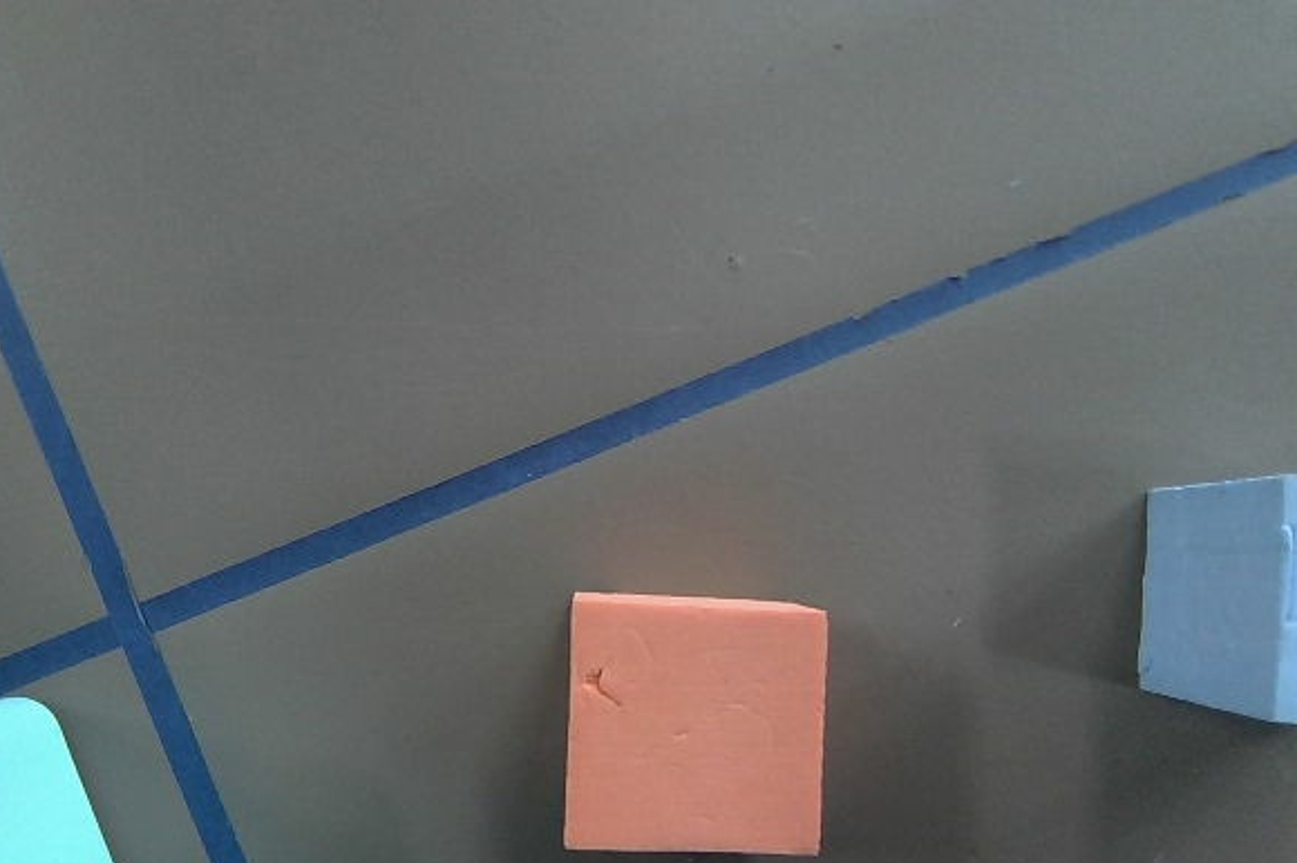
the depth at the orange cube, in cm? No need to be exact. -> 25 centimeters.
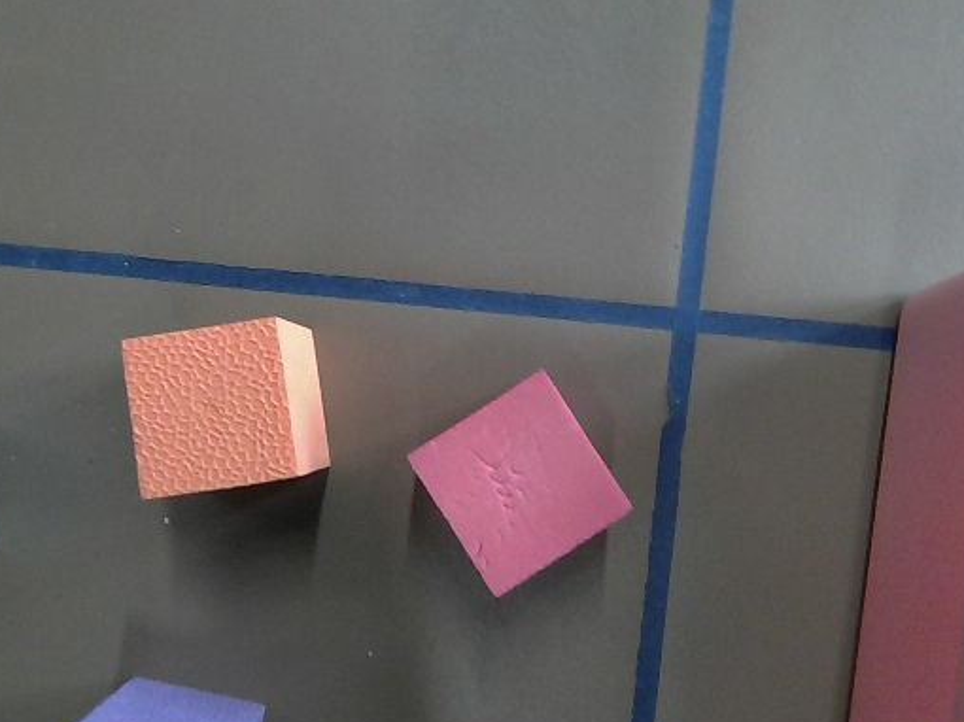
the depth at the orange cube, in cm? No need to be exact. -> 32 centimeters.
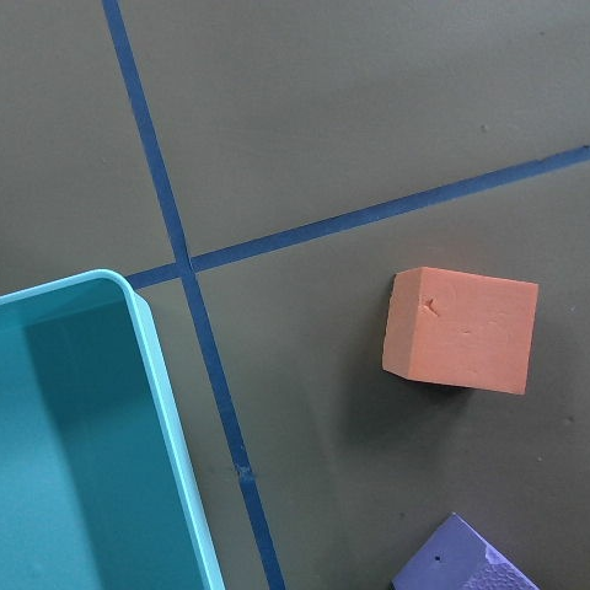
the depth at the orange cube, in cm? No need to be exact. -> 31 centimeters.
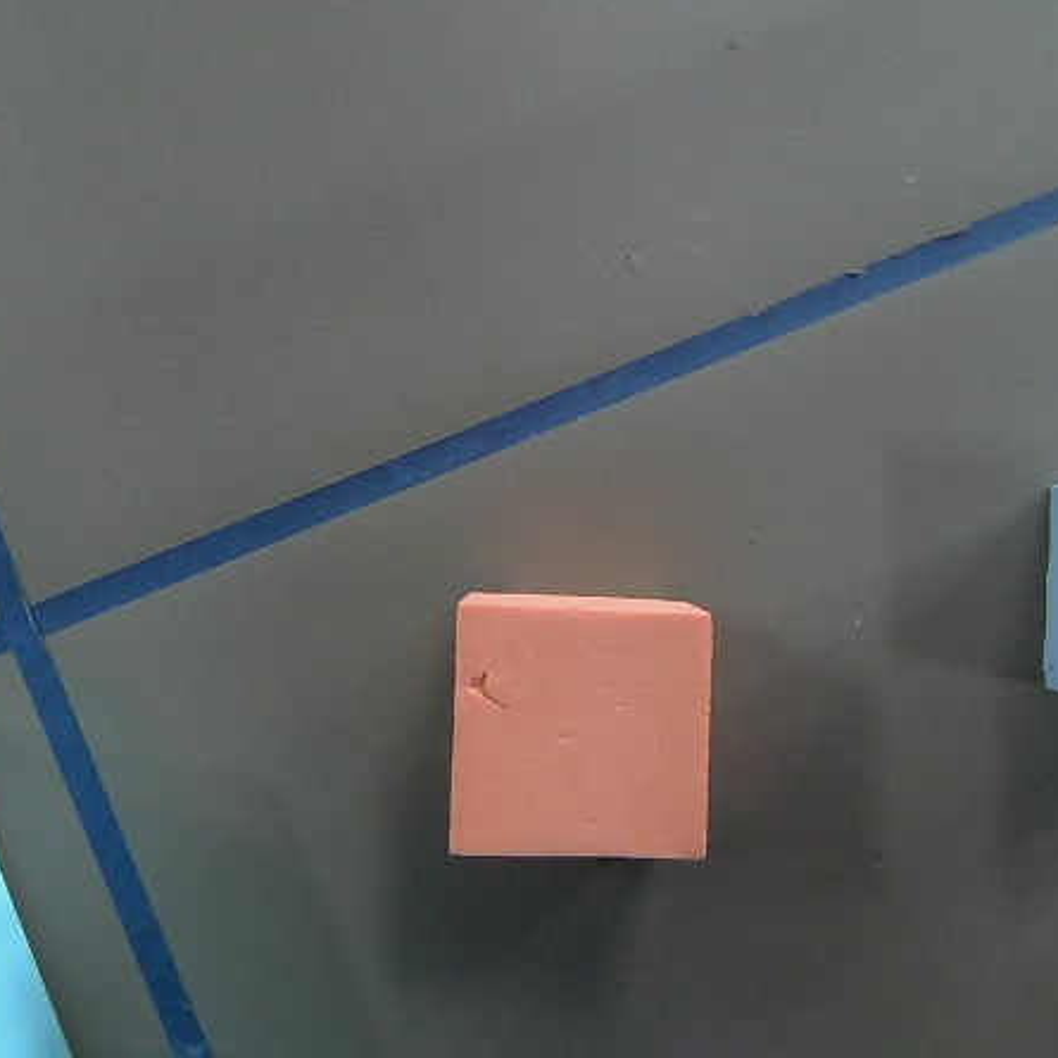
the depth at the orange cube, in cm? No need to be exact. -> 27 centimeters.
